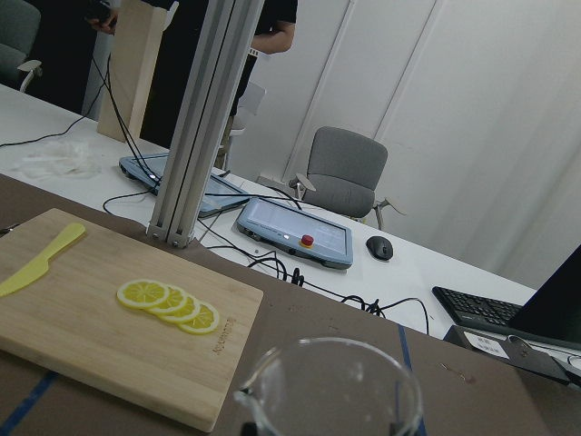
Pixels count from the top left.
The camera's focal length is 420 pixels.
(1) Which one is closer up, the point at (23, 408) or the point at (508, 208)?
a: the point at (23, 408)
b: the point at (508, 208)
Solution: a
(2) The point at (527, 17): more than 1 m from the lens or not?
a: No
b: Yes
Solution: b
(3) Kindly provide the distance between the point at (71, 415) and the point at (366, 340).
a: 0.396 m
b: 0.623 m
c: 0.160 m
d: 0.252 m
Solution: a
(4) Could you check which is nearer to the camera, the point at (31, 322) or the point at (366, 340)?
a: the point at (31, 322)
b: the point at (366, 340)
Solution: a
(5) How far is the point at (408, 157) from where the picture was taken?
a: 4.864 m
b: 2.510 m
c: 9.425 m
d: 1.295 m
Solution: b
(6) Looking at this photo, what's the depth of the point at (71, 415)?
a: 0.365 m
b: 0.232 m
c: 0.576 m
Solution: a
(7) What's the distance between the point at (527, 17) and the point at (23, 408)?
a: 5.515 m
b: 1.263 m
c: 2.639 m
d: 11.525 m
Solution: c
